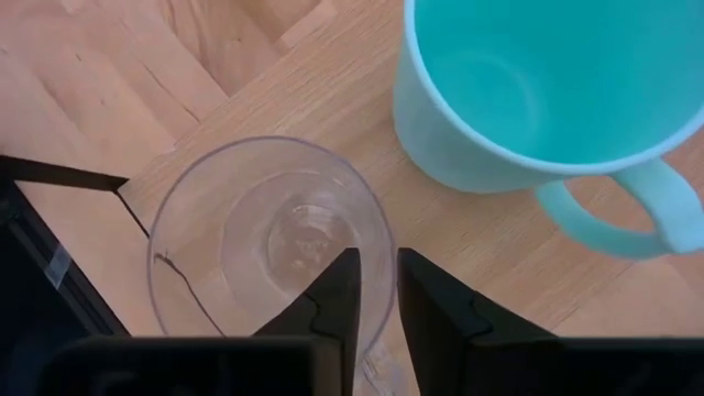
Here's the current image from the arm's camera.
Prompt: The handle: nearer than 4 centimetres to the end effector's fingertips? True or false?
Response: False

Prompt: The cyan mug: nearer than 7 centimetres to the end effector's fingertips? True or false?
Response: False

